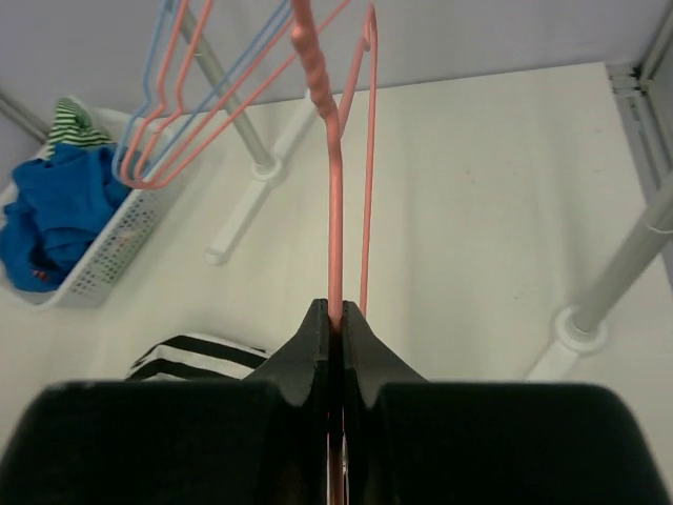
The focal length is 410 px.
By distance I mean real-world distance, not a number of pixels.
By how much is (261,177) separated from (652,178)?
0.588 metres

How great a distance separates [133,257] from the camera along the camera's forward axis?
0.701 meters

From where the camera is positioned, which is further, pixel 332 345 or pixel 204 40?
pixel 204 40

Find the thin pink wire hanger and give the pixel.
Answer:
(334, 200)

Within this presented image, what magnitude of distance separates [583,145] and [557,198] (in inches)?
4.02

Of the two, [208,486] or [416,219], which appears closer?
[208,486]

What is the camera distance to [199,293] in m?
0.643

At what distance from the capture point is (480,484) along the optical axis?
29 mm

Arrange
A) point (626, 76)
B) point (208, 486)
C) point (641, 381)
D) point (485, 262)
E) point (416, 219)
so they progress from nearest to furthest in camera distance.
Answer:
1. point (208, 486)
2. point (641, 381)
3. point (485, 262)
4. point (416, 219)
5. point (626, 76)

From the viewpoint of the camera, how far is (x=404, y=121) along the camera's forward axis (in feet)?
2.316

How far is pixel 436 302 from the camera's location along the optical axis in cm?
55.4

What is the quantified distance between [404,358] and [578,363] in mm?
204

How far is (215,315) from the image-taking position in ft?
2.032

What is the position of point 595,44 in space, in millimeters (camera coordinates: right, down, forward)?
(407, -339, 649)

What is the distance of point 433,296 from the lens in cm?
55.9

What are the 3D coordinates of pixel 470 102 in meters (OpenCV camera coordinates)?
(0.219, -0.261, 0.692)

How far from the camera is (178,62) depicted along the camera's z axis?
73.5 centimetres

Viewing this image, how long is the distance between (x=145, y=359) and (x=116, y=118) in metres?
0.441
